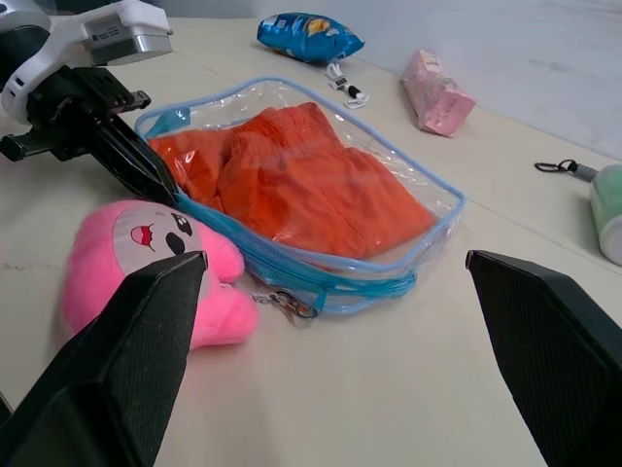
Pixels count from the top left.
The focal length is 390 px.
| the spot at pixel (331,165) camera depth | 35.2 centimetres. |
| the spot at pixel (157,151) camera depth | 31.0 centimetres. |
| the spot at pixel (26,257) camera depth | 24.1 centimetres. |
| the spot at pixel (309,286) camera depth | 25.1 centimetres. |
